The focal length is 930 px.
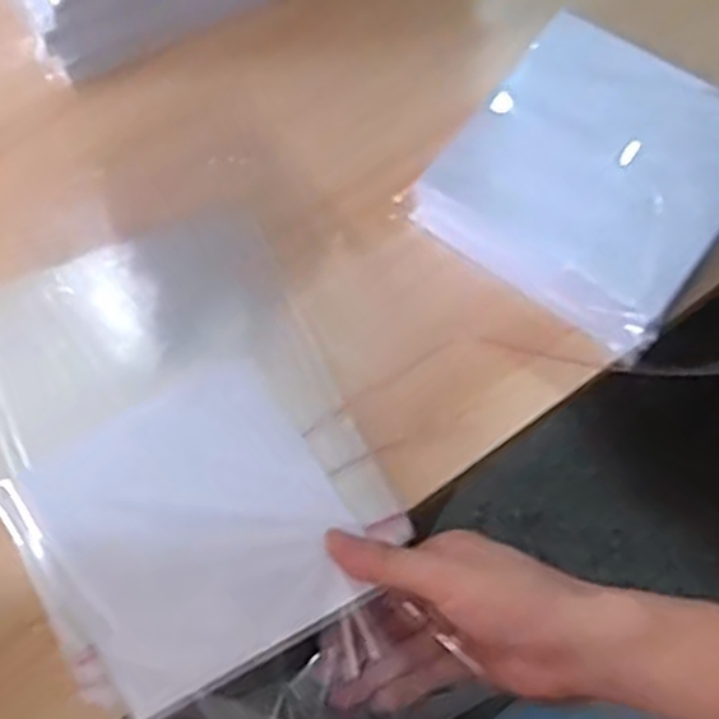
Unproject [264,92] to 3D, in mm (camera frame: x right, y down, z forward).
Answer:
(-71, -181, 688)

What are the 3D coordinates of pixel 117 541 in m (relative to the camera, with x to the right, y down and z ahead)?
(-0.132, 0.099, 0.486)

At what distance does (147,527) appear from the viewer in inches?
19.38

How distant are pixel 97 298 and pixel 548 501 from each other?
0.984m

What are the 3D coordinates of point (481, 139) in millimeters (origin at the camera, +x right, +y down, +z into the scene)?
(63, -118, 567)

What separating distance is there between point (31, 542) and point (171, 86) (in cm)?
35.5

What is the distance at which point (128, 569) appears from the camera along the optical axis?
18.80 inches

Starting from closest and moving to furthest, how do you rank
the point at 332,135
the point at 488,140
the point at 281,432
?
the point at 281,432 < the point at 488,140 < the point at 332,135

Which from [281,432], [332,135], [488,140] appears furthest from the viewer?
[332,135]

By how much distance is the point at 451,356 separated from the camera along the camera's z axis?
0.570 metres

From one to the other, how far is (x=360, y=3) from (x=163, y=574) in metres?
0.423

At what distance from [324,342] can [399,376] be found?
0.159 ft

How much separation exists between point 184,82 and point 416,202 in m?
0.210

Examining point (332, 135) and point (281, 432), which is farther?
point (332, 135)

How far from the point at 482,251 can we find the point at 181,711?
1.031ft

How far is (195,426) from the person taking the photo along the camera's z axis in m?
0.525

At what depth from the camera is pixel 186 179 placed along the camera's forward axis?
70.4 cm

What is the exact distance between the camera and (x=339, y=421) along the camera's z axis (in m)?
0.543

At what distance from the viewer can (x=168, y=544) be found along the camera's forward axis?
486 mm

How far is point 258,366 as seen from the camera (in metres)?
0.541

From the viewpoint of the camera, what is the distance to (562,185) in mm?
561
